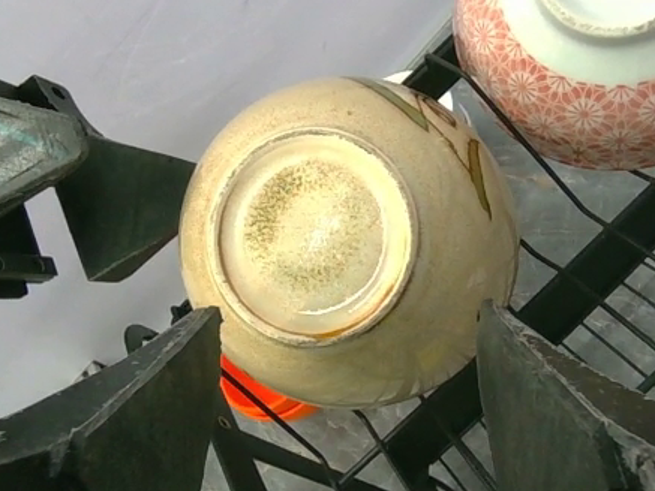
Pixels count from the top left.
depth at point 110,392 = 94 millimeters.
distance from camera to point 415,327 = 177 millimeters.
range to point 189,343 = 119 millimeters.
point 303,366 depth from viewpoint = 182 millimeters.
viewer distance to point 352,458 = 470 millimeters.
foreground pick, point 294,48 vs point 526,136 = Point 526,136.
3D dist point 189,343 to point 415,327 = 76 millimeters.
